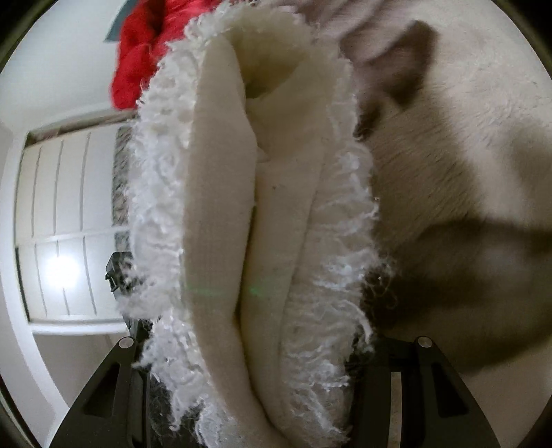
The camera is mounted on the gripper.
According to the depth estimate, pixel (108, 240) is fifty-three inches from the camera.
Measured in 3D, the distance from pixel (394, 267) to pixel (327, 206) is two inches.
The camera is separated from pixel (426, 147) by three inches.
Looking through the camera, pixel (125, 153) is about fifty-six inches away.
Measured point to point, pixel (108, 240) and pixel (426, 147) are seventy-six inches apart.
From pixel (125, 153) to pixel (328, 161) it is eighty inches.
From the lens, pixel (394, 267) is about four inches away.
